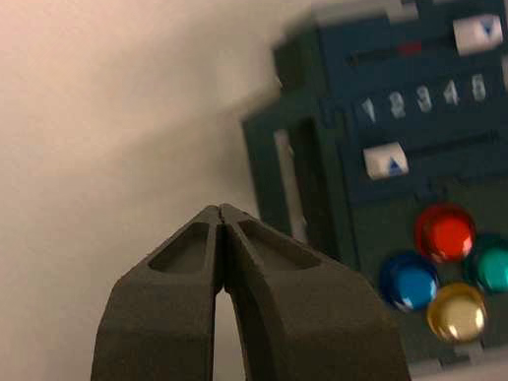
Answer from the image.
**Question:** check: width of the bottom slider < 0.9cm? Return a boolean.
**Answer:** False

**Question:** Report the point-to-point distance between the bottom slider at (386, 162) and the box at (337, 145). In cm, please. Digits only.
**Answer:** 2.9

